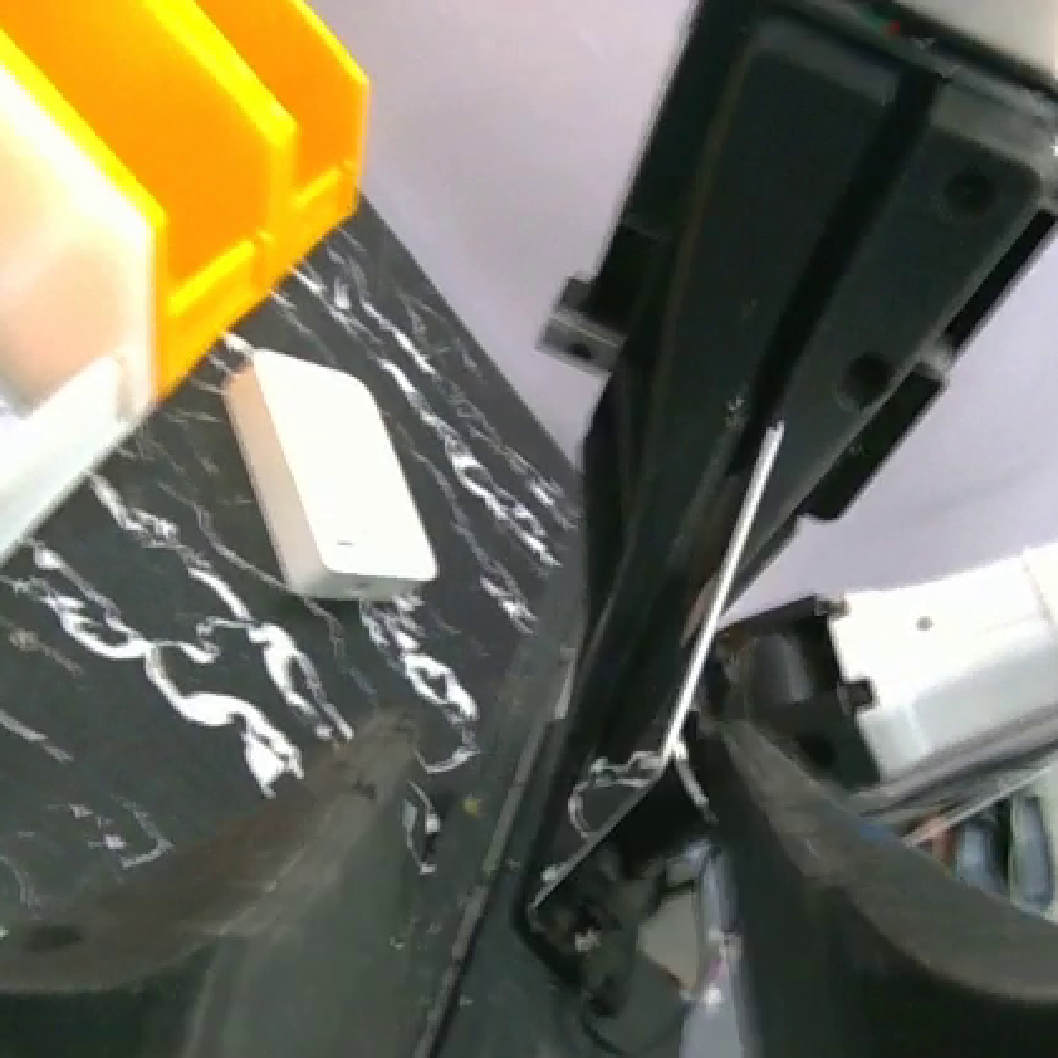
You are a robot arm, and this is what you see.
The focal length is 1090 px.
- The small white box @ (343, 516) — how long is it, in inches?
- Somewhere around 4.4 in.
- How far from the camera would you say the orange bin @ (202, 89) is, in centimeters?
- The orange bin @ (202, 89) sits about 40.6 cm away.
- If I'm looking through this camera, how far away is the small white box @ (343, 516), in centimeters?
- Roughly 44.5 cm from the viewpoint.
